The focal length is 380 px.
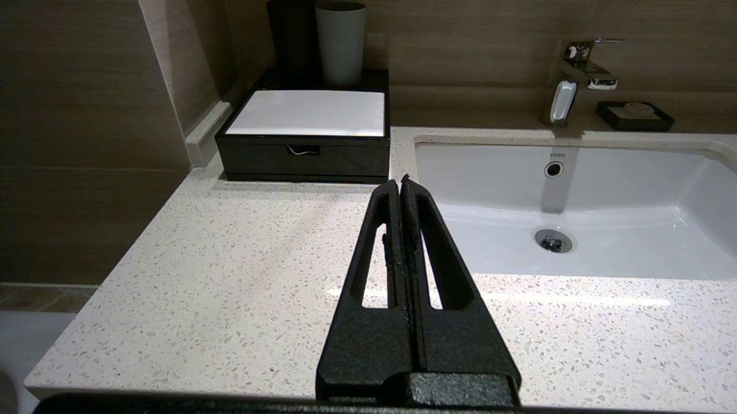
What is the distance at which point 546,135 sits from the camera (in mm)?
608

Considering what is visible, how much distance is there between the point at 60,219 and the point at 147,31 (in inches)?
15.03

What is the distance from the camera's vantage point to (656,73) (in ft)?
2.091

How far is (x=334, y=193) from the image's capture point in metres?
0.474

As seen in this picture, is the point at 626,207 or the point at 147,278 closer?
the point at 147,278

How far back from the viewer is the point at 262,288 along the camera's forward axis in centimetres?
35.3

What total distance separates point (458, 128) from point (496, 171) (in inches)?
3.83

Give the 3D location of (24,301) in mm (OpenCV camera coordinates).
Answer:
(-627, 164, 682)

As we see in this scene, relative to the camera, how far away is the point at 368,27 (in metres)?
0.621

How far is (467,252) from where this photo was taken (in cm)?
59.4

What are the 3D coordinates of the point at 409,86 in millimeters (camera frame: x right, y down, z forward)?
(72, -224, 671)

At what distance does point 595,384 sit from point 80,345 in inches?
16.01

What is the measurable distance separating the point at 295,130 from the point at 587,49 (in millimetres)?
456

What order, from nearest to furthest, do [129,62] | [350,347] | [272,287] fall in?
[350,347]
[272,287]
[129,62]

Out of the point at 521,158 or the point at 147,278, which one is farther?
the point at 521,158

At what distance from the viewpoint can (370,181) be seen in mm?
489

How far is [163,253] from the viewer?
1.278 feet

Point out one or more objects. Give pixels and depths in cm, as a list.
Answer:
- grey cup (340,43): 54.7 cm
- sink (576,218): 65.9 cm
- box (304,156): 46.6 cm
